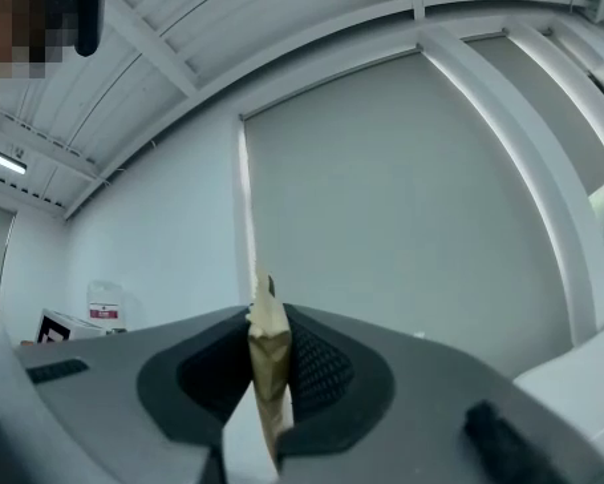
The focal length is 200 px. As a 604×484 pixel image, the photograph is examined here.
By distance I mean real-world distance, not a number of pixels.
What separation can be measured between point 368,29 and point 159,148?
2.094 metres

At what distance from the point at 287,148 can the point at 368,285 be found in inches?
37.38

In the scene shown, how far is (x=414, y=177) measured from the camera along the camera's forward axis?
0.962 m

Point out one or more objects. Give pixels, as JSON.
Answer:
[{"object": "packet", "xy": [268, 379]}]

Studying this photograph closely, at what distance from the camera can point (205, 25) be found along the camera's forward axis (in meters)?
0.806

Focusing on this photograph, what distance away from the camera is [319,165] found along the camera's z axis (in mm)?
1131

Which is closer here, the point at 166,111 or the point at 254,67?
the point at 254,67

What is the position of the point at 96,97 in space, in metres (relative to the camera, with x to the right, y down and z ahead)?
(-1.824, -1.235, 0.920)

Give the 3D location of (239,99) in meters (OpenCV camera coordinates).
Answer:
(-0.454, -1.089, 1.237)

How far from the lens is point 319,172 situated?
112.3 centimetres

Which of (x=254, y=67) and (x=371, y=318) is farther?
(x=254, y=67)

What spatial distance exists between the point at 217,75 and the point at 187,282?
1.526m

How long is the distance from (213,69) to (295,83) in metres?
0.706

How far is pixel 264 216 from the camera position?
1.171 m

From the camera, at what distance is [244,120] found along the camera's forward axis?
139.3cm

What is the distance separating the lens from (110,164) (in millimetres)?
1519

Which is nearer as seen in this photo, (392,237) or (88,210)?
(392,237)

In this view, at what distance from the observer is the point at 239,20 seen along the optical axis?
849 millimetres
